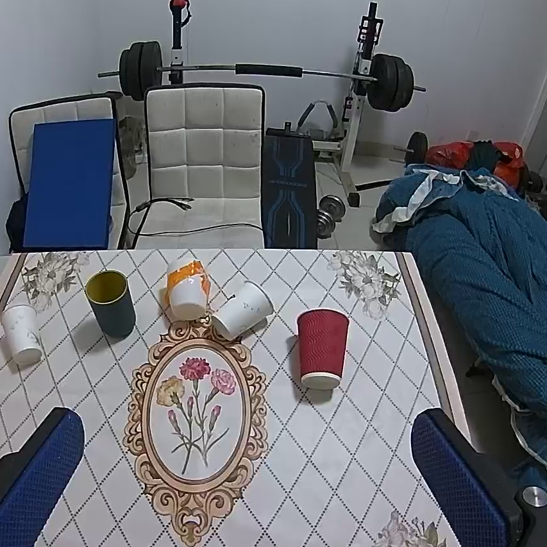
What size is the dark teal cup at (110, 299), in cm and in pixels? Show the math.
Real size ≈ 11.7 cm
Edge pixels: (101, 271), (123, 337)
Size in pixels = √((123 − 101)² + (337 − 271)²) = 70 px
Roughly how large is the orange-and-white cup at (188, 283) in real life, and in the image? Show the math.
Real size ≈ 11.2 cm
Edge pixels: (188, 255), (188, 320)
Size in pixels = 320 − 255 = 65 px
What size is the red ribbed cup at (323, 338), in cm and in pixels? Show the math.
Real size ≈ 12.4 cm
Edge pixels: (323, 308), (323, 388)
Size in pixels = 388 − 308 = 80 px
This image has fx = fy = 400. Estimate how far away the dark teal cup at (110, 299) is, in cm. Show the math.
Distance from the camera = focal length × real size ÷ size in pixels = 400 × 11.7 ÷ 70 = 66.9 cm
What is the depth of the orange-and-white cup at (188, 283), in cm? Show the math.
Distance from the camera = focal length × real size ÷ size in pixels = 400 × 11.2 ÷ 65 = 68.9 cm
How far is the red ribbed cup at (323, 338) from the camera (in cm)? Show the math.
Distance from the camera = focal length × real size ÷ size in pixels = 400 × 12.4 ÷ 80 = 62.0 cm
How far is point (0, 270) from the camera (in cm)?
74.8
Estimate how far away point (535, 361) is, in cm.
100.7
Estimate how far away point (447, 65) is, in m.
1.935
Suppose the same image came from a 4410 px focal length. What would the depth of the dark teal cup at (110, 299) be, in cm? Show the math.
Distance from the camera = focal length × real size ÷ size in pixels = 4410 × 11.7 ÷ 70 = 737.1 cm
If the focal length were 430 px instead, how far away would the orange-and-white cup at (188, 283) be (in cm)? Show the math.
Distance from the camera = focal length × real size ÷ size in pixels = 430 × 11.2 ÷ 65 = 74.1 cm
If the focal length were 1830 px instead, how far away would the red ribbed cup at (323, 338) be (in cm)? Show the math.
Distance from the camera = focal length × real size ÷ size in pixels = 1830 × 12.4 ÷ 80 = 283.6 cm
